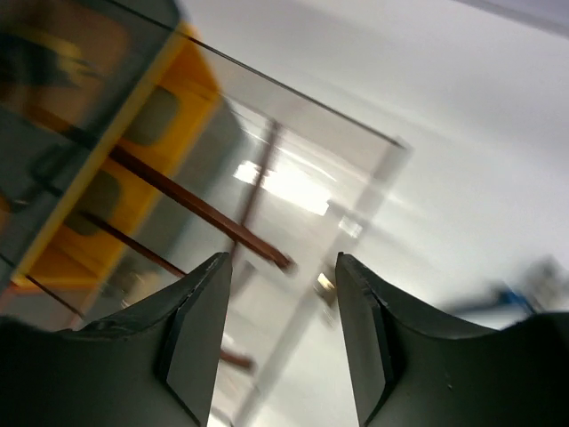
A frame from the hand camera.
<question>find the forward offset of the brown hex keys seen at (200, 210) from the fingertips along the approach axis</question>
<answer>65 millimeters</answer>
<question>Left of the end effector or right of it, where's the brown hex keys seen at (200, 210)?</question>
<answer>left</answer>
